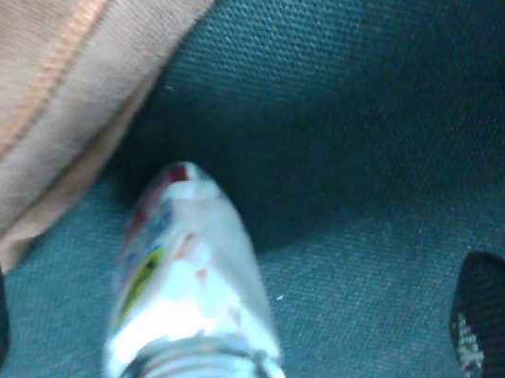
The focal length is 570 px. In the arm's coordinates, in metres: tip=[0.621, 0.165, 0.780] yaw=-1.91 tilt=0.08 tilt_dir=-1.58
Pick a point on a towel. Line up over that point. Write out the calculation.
Towel: pixel (0, 69)
Where the gripper would land: (225, 295)
Error right in the image ~ -0.048 m
Error up in the image ~ 0.046 m
Image right, in the arm's axes = (cos(yaw), sin(yaw)) = (cos(-1.91), sin(-1.91)) = (-0.333, -0.943)
Image up, in the arm's axes = (-sin(yaw), cos(yaw)) = (0.943, -0.333)
Move = error right * image right + error up * image up = -0.048 * (-0.333, -0.943) + 0.046 * (0.943, -0.333) = (0.059, 0.030) m
Target = tip + move = (0.621, 0.165) + (0.059, 0.030) = (0.680, 0.195) m
Distance to move = sqrt(0.059**2 + 0.030**2) = 0.066 m
Already lined up (within 0.02 m)? 0.066 >= 0.02, so no
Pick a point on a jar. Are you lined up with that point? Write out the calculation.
Jar: pixel (187, 284)
Where the gripper would land: (225, 295)
Error right in the image ~ -0.009 m
Error up in the image ~ 0.007 m
Image right, in the arm's axes = (cos(yaw), sin(yaw)) = (cos(-1.91), sin(-1.91)) = (-0.333, -0.943)
Image up, in the arm's axes = (-sin(yaw), cos(yaw)) = (0.943, -0.333)
Move = error right * image right + error up * image up = -0.009 * (-0.333, -0.943) + 0.007 * (0.943, -0.333) = (0.010, 0.006) m
Target = tip + move = (0.621, 0.165) + (0.010, 0.006) = (0.631, 0.171) m
Distance to move = sqrt(0.010**2 + 0.006**2) = 0.012 m
Lined up (within 0.02 m)? 0.012 < 0.02, so yes
